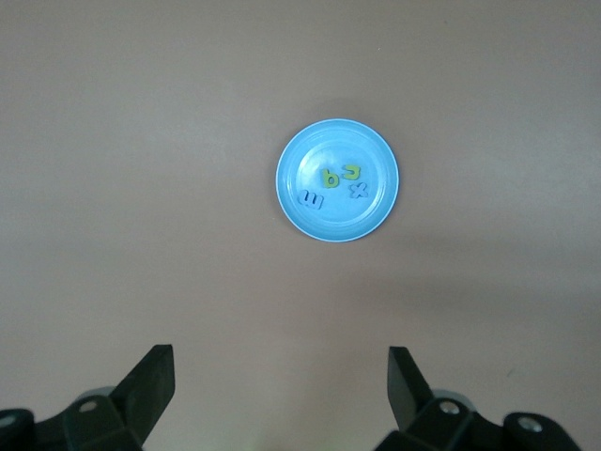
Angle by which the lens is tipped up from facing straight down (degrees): 8
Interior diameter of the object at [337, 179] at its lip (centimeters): 18.6
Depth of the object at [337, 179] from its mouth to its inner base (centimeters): 1.5
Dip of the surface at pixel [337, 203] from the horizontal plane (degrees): 1
